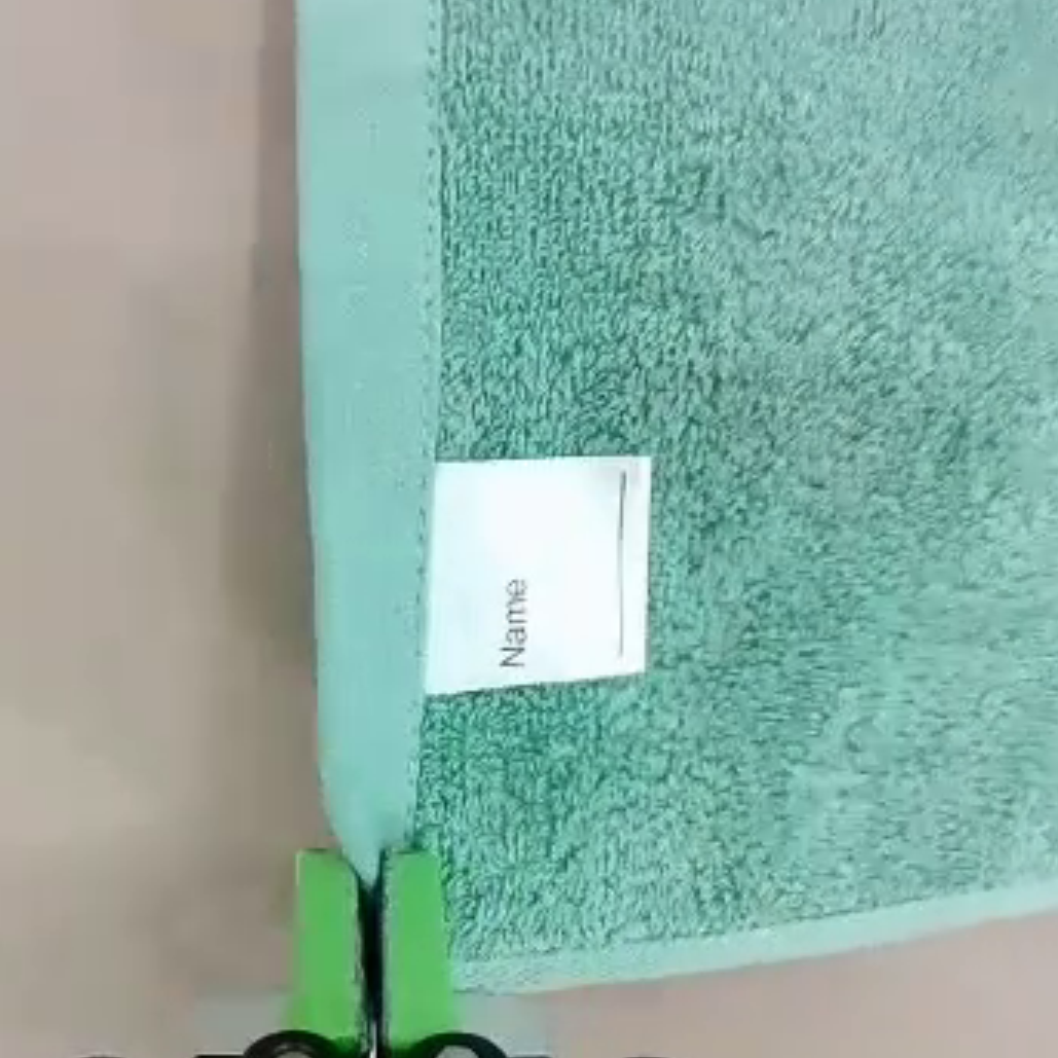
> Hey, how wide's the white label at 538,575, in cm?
3.1cm wide.
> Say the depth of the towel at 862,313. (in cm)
14.4cm.
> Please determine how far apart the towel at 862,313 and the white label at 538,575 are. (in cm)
Just about 6.0cm.
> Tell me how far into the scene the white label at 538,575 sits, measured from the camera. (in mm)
Around 152mm.
